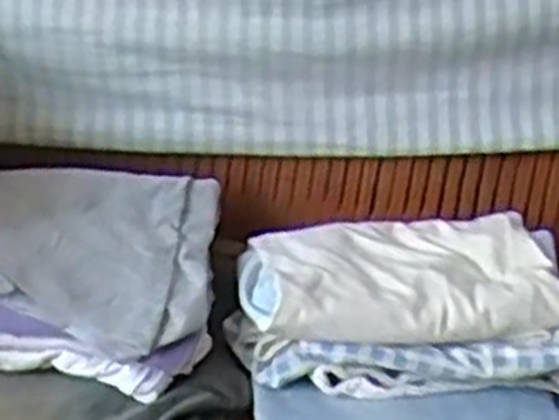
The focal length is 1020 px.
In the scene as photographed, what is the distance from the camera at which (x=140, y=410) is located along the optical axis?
26.96 inches

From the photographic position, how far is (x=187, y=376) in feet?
2.381

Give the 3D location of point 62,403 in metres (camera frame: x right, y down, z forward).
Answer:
(-0.146, 0.131, 0.686)

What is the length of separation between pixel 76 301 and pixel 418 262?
254 mm

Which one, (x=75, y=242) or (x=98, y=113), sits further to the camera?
(x=98, y=113)

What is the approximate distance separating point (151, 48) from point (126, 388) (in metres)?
0.278

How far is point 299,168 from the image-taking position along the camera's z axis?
2.813 ft

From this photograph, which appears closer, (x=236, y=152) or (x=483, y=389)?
(x=483, y=389)

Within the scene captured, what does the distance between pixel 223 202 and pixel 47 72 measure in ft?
0.591

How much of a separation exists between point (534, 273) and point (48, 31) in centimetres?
42.2

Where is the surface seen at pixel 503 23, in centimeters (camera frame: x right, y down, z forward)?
(17.4, -14.5, 80.3)

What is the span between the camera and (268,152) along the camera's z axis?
0.848 metres

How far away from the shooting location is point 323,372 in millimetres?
716

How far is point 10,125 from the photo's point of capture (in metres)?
0.850

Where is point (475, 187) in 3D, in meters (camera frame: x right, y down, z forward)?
(0.164, -0.019, 0.868)

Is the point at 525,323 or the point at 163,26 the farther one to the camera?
the point at 163,26

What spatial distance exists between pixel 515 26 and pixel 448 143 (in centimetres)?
10.8

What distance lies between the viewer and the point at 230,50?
2.687ft

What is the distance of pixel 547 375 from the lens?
2.347ft

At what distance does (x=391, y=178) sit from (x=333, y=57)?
0.384ft

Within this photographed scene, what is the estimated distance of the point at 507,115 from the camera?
0.832m
